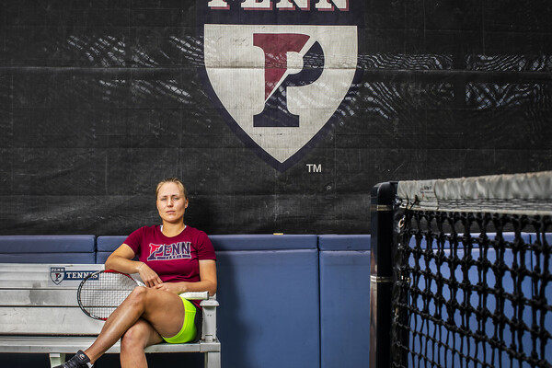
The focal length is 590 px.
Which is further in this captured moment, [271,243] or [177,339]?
[271,243]

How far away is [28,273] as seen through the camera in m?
2.92

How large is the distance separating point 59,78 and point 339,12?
5.18ft

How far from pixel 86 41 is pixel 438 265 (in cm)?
240

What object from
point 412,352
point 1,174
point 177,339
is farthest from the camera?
point 1,174

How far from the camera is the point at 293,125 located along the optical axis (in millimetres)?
3232

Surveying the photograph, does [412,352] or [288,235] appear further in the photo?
[288,235]

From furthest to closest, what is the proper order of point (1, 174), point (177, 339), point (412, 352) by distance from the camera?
point (1, 174) > point (177, 339) > point (412, 352)

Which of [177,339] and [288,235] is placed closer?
[177,339]

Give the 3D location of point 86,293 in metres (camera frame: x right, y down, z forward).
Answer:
(-0.94, 0.54, 2.88)

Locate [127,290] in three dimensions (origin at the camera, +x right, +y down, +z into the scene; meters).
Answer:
(-0.74, 0.53, 2.91)

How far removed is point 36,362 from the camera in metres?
3.06

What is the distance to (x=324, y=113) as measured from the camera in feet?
10.6

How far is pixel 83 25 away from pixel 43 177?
85 cm

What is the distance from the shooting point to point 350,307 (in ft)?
10.3

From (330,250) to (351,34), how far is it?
120 centimetres

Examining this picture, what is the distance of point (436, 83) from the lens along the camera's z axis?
3.28 meters

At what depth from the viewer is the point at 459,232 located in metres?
3.32

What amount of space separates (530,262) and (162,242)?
1.90 metres

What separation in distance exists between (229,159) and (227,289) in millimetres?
703

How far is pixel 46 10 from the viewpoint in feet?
10.4

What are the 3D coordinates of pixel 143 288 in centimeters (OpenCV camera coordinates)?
(-57, 45, 254)

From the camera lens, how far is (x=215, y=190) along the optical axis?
321 cm
